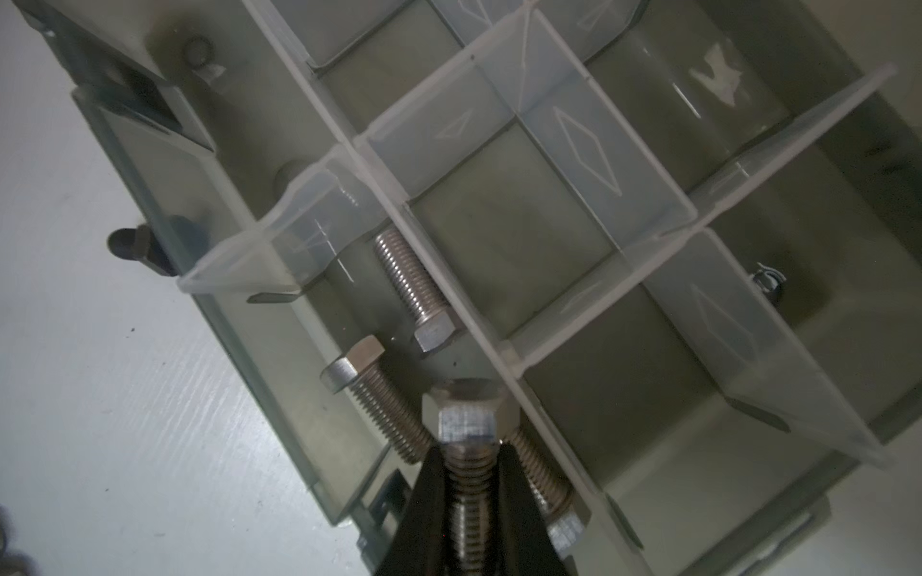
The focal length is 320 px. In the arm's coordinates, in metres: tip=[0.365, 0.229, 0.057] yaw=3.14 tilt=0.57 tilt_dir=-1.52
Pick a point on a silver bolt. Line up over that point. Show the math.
Silver bolt: at (468, 409)
Spot straight below the gripper: (469, 463)
Error right in the picture ≈ 0.000 m
Error up in the picture ≈ 0.019 m
Picture right, in the arm's axes = (cos(yaw), sin(yaw)) = (cos(3.14), sin(3.14)) = (-1.000, 0.002)
Picture up, in the arm's axes = (-sin(yaw), cos(yaw)) = (-0.002, -1.000)
Move = error right · picture right + error up · picture up = 0.000 · (-1.000, 0.002) + 0.019 · (-0.002, -1.000) = (0.000, -0.019) m
New position = tip + move = (0.365, 0.229) + (0.000, -0.019) = (0.365, 0.210) m
Distance to move = √(0.000² + (-0.019)²) = 0.019 m
Lined up before moving (within 0.02 m)? 0.019 < 0.02, so yes
